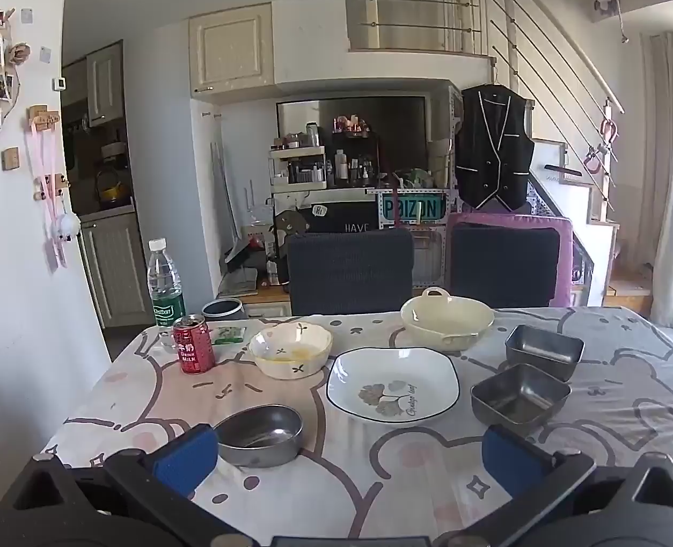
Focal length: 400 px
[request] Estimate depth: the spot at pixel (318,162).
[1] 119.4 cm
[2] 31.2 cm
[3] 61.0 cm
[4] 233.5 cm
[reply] 4
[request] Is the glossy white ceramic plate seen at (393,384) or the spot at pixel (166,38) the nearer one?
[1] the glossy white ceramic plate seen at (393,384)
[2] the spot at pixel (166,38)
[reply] 1
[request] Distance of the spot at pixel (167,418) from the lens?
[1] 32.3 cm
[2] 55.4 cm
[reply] 2
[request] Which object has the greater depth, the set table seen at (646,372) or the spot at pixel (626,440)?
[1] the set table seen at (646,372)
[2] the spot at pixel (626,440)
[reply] 1
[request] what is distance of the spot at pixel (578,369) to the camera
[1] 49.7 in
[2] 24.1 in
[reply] 2
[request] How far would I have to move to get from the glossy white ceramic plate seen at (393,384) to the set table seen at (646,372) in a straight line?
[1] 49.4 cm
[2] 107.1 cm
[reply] 1
